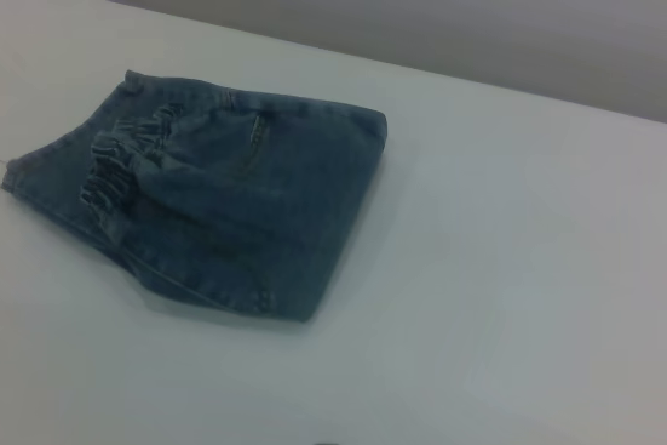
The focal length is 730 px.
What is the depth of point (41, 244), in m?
0.587
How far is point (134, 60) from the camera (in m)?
0.756
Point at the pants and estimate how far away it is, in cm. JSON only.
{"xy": [243, 205], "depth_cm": 58.1}
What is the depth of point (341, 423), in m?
0.482
